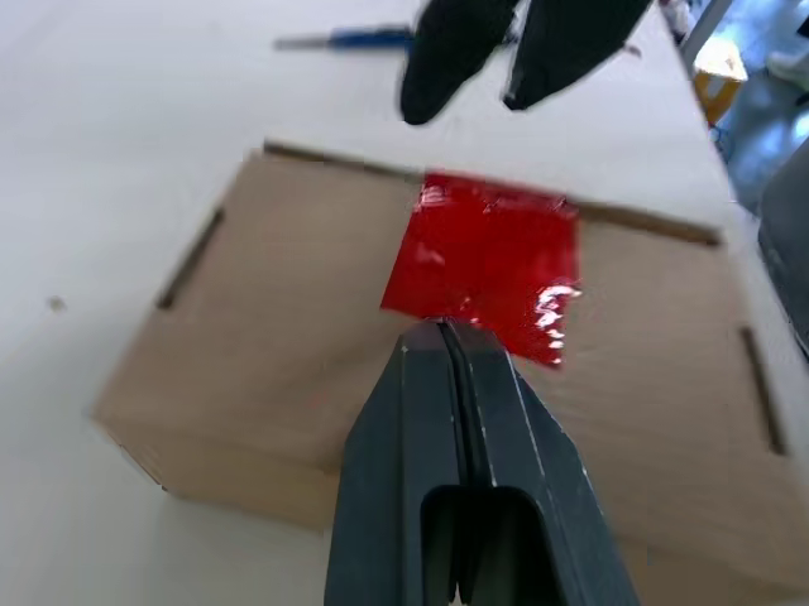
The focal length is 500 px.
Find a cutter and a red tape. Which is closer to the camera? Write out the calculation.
Cutter: at (344, 38), depth ≈ 30.2 cm
Red tape: at (487, 259), depth ≈ 12.2 cm
Depths: 12.2 < 30.2
Closer to the camera: red tape
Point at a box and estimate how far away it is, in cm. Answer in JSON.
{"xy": [292, 342], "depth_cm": 10.5}
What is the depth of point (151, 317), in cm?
10.9
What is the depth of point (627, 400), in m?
0.099
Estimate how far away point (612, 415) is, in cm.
9.7
